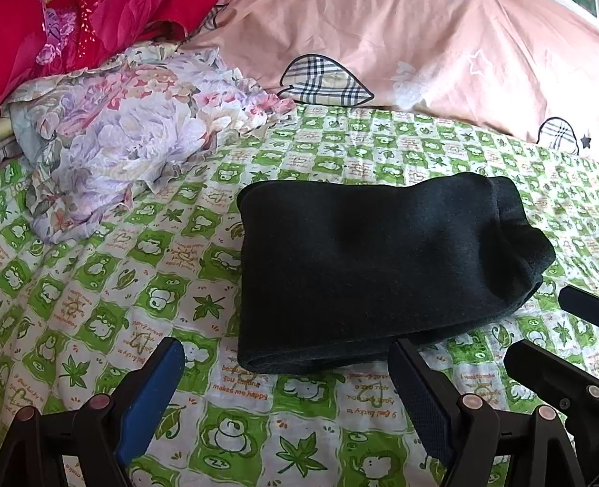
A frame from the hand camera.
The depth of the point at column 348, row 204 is 21.2 centimeters.
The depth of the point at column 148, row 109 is 33.5 centimeters.
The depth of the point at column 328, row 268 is 16.4 centimeters.
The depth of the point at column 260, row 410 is 14.7 centimeters.
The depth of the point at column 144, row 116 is 32.9 centimeters.
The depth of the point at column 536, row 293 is 22.0 centimeters.
